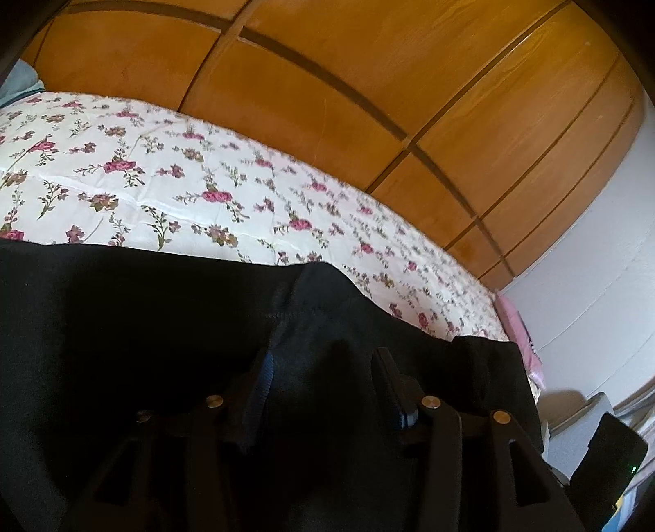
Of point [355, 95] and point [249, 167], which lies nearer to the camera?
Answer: point [249, 167]
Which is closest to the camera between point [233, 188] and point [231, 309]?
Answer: point [231, 309]
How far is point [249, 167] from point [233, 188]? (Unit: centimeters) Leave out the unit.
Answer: 5
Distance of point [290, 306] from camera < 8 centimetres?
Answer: no
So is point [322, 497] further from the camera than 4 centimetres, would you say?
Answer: yes
